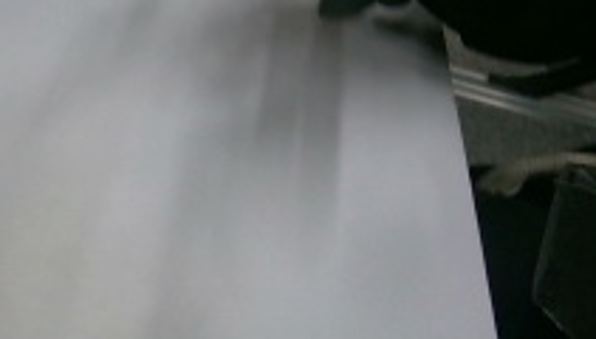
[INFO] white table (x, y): (153,105)
